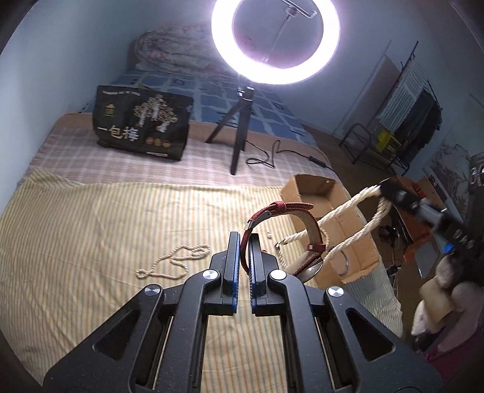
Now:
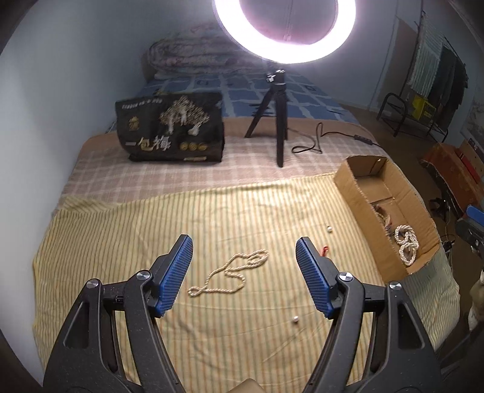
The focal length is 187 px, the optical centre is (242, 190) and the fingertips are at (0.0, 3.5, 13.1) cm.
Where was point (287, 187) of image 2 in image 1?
[235, 193]
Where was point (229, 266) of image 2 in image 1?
[175, 255]
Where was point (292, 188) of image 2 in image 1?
[240, 194]
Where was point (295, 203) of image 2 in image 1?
[241, 208]
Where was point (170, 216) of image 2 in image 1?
[127, 203]
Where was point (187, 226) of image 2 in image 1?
[141, 214]
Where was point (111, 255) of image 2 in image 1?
[69, 231]
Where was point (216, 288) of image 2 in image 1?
[161, 273]
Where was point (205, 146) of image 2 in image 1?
[168, 144]
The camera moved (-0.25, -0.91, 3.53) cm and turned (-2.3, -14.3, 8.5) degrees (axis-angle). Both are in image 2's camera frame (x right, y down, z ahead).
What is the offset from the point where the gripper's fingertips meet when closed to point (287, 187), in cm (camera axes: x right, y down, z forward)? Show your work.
Match in image 1: (235, 193)
Lens distortion: small
Corrected for the turn = (235, 193) rotated by (2.3, 14.3, -8.5) degrees = (282, 183)
Parallax in x = 282 − 287 = -5 px, too small to triangulate
Depth by eye ≈ 35.0 cm
Right of the camera ≈ 8.6 cm
Down from the camera ≈ -0.6 cm
Offset = (right, down, depth) − fingertips = (8.6, -0.6, 35.0) − (0.0, 3.5, 13.1) = (8.6, -4.1, 21.9) cm
Between the fingers? no
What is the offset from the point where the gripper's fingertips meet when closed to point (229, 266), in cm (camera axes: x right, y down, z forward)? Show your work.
Match in image 1: (175, 255)
Lens distortion: too large to triangulate
Depth by eye ≈ 25.3 cm
Right of the camera ≈ -1.8 cm
Down from the camera ≈ 10.9 cm
Offset = (right, down, depth) − fingertips = (-1.8, 10.9, 25.3) − (0.0, 3.5, 13.1) = (-1.8, 7.4, 12.2) cm
Between the fingers? no
